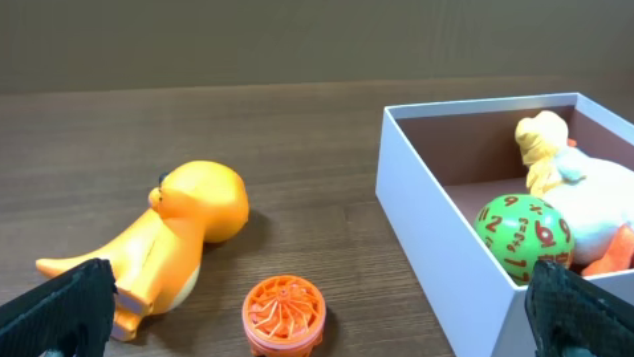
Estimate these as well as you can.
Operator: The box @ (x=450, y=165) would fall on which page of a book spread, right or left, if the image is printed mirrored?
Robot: left
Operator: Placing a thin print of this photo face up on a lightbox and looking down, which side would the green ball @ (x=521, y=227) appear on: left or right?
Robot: right
